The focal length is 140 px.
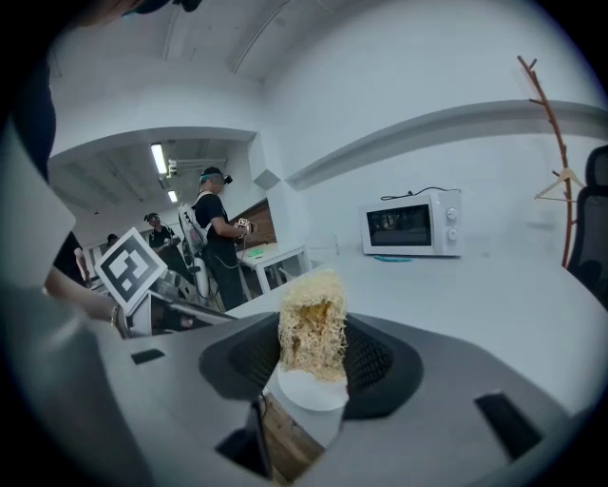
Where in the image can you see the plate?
(306, 392)

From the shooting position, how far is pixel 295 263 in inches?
66.29

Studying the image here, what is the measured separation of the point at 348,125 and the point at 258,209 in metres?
1.887

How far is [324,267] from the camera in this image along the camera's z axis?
658 millimetres

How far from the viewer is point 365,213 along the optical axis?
619 millimetres

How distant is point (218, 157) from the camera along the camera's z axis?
2.711 m

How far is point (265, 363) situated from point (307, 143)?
1.425m

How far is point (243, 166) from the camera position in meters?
2.235

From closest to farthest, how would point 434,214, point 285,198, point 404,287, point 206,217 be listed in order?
point 404,287 → point 434,214 → point 206,217 → point 285,198

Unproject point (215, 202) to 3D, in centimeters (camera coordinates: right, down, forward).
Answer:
(-74.2, -31.5, 101.2)

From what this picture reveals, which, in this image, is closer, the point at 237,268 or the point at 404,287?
the point at 404,287

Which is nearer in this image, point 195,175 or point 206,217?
point 206,217

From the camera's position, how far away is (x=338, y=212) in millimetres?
1250

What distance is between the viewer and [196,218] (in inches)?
38.72

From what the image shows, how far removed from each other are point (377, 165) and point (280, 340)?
114.8 cm

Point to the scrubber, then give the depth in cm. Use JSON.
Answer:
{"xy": [312, 328], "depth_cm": 8.5}

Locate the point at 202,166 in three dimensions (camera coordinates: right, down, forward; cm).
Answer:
(-240.3, -170.6, 263.4)

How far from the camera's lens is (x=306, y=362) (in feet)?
0.266

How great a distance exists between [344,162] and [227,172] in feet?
9.484
